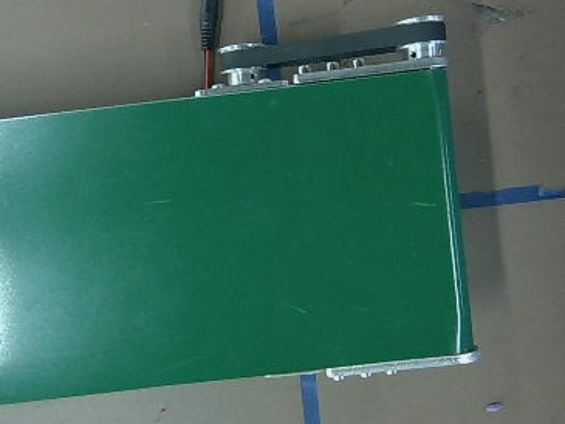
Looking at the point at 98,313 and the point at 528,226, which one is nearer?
the point at 98,313

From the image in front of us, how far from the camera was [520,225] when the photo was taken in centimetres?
43.9

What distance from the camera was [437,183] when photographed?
0.371 m

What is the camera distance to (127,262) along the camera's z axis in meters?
0.376

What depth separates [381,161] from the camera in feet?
1.216

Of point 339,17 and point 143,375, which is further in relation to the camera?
point 339,17

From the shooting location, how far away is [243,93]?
0.368m

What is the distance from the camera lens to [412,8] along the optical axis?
42.8cm

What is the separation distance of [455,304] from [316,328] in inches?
2.91

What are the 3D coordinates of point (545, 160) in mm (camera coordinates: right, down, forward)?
(160, -32, 435)

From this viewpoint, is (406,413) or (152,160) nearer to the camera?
(152,160)

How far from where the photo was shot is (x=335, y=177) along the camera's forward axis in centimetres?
37.2

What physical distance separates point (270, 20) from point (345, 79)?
0.288 feet

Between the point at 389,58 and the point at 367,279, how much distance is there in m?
0.118

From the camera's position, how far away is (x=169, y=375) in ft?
1.239

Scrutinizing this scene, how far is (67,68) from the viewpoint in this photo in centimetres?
43.3

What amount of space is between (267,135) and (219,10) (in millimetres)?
105

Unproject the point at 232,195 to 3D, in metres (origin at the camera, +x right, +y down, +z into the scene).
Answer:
(-0.026, -0.009, 0.373)

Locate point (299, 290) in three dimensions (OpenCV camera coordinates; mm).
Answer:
(9, 41, 376)

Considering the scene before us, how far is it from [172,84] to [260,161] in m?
0.097

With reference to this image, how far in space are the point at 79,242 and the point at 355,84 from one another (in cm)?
16.6
